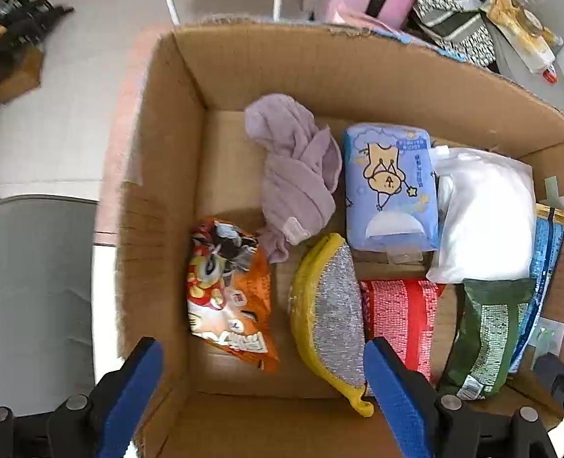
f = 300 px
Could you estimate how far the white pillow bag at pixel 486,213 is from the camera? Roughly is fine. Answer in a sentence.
Measured from the camera, the white pillow bag at pixel 486,213 is 19cm away.
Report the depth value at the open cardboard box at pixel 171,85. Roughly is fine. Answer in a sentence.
The z-distance from the camera to the open cardboard box at pixel 171,85 is 16cm.
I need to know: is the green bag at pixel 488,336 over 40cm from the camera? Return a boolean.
false
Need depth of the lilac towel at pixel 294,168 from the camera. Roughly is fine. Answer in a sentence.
In camera coordinates, the lilac towel at pixel 294,168 has a depth of 20cm.
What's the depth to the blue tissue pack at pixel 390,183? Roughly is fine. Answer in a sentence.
The range from the camera to the blue tissue pack at pixel 390,183 is 22cm.
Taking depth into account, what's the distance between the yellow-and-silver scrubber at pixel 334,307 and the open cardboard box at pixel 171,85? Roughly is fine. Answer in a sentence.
The vector from the yellow-and-silver scrubber at pixel 334,307 to the open cardboard box at pixel 171,85 has a length of 18cm.
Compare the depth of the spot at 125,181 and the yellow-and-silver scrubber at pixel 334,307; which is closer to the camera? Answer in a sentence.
In the comparison between the spot at 125,181 and the yellow-and-silver scrubber at pixel 334,307, the closer to the camera is the spot at 125,181.
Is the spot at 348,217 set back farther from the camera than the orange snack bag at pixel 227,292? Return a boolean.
true
